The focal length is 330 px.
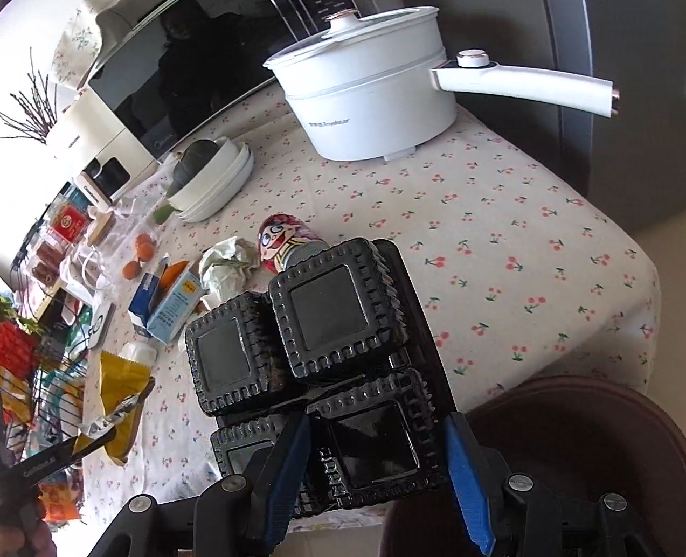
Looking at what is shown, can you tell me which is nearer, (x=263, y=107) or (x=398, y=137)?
(x=398, y=137)

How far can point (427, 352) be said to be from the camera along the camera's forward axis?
0.114 meters

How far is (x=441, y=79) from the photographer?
0.324 metres

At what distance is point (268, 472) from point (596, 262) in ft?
0.869

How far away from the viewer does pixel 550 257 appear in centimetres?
22.8

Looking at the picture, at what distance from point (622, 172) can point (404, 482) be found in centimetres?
52.4

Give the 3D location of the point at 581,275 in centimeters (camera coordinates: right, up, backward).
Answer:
(17.9, 1.0, -20.6)

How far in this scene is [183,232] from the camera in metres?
0.550

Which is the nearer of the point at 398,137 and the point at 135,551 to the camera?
the point at 135,551

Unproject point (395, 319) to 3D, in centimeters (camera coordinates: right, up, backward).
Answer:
(1.8, -1.4, -11.0)

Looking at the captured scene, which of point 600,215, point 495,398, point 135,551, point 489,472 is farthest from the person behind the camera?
point 600,215

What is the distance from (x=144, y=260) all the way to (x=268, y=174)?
0.966ft

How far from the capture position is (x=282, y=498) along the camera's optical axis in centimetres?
7.1

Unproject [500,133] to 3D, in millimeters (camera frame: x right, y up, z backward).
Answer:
(297, 302, -562)

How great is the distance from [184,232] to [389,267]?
53.0cm

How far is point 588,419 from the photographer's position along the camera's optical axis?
0.688 feet

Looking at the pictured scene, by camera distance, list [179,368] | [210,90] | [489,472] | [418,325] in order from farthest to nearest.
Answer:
[210,90] > [179,368] > [418,325] > [489,472]

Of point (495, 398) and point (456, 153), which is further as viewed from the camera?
point (456, 153)

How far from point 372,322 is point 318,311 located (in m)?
0.021

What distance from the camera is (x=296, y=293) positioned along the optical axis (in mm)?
124

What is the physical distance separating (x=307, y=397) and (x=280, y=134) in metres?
0.595

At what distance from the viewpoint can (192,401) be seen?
311 millimetres

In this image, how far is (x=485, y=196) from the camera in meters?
0.300
